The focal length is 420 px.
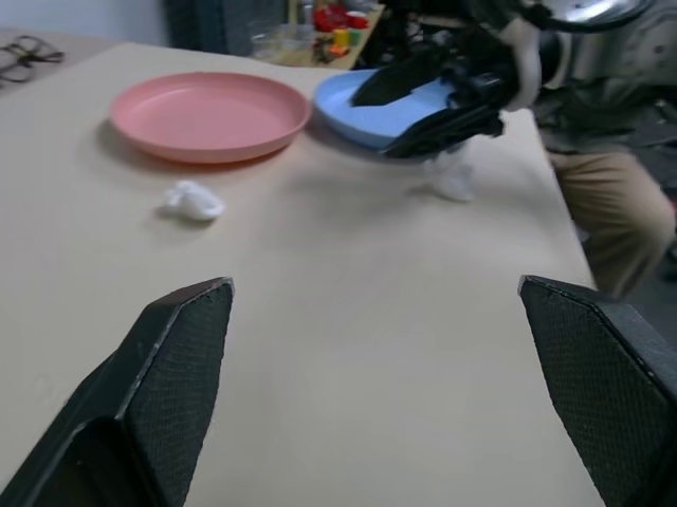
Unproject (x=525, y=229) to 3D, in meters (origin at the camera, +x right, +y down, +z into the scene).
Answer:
(0.150, -0.022, 0.332)

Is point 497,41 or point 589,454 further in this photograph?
point 497,41

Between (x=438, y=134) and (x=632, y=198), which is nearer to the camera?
(x=438, y=134)

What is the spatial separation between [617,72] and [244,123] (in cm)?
32.6

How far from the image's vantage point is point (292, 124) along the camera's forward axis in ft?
1.41

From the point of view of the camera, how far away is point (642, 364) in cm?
6.2

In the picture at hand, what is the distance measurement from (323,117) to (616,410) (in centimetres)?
41.2

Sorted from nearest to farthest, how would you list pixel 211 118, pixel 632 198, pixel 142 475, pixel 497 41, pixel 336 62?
pixel 142 475 → pixel 497 41 → pixel 211 118 → pixel 632 198 → pixel 336 62

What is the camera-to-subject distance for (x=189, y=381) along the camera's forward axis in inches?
2.93

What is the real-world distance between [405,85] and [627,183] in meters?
0.79

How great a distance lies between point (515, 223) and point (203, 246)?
245 mm

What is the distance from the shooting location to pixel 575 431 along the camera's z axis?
0.260 feet

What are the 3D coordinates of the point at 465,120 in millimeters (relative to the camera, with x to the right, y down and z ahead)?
(94, -101, 304)

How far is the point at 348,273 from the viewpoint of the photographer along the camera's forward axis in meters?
0.28

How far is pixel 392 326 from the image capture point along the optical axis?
0.24 meters

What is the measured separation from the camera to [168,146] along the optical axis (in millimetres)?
342

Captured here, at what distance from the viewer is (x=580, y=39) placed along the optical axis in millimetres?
289

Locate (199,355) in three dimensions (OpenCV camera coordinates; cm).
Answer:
(-2.6, 1.9, 7.9)

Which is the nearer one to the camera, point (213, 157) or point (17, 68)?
point (213, 157)

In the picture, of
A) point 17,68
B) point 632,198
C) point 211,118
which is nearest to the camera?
point 211,118

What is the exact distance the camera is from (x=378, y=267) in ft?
0.93

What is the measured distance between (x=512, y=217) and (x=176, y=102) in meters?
0.36

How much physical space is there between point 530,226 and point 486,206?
0.130 ft
